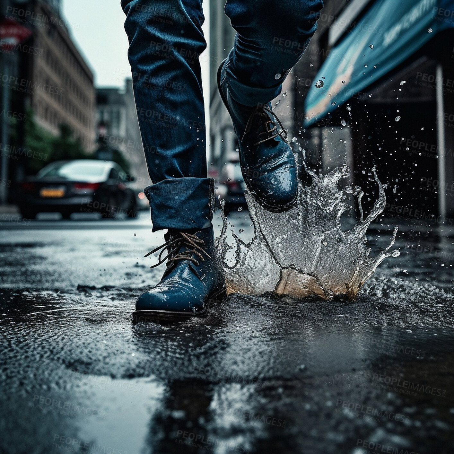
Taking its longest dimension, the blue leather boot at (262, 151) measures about 1 foot.
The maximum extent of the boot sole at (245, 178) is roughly 1 foot.
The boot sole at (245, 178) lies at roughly 5 feet from the camera.
